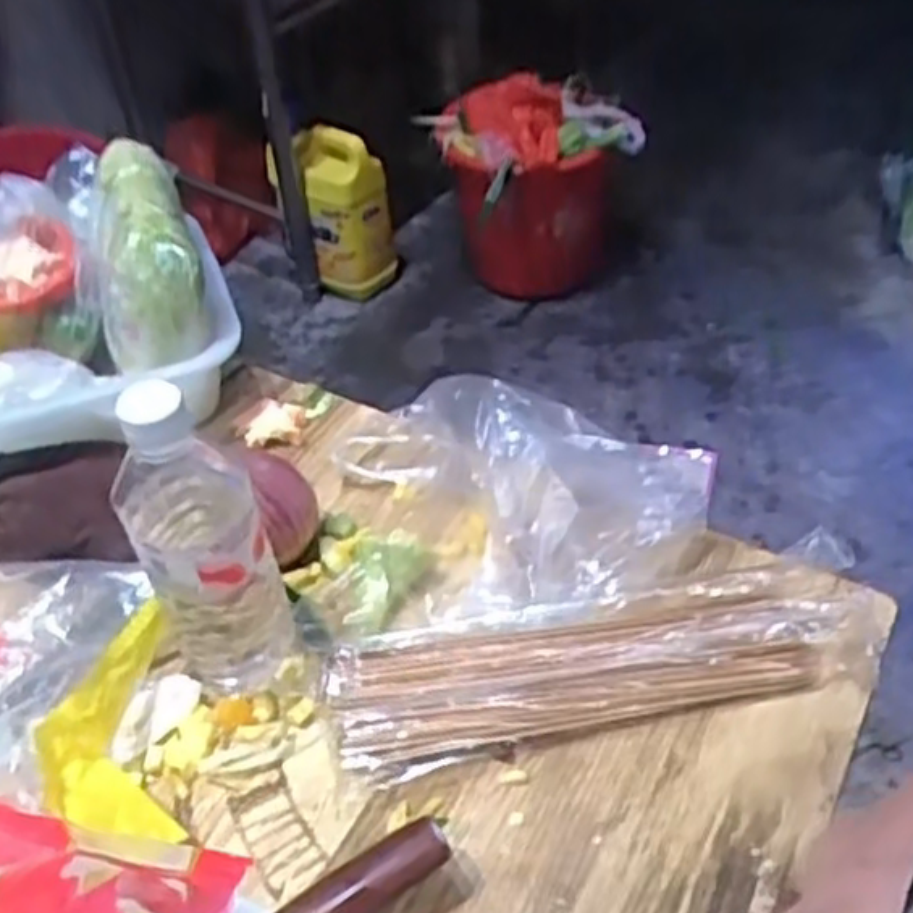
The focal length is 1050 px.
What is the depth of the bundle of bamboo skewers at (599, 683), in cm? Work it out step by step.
Opposite edges: (331, 724), (867, 600)
Physical size ≈ 34.3 cm
Size in pixels = √((867 − 331)² + (724 − 600)²) = 550 px
Distance from the camera = focal length × physical size ÷ size in pixels = 1050 × 34.3 ÷ 550 = 65.5 cm
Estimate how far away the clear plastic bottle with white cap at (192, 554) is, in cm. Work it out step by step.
Opposite edges: (132, 384), (268, 679)
Physical size ≈ 17.5 cm
Size in pixels = √((268 − 132)² + (679 − 384)²) = 325 px
Distance from the camera = focal length × physical size ÷ size in pixels = 1050 × 17.5 ÷ 325 = 56.5 cm
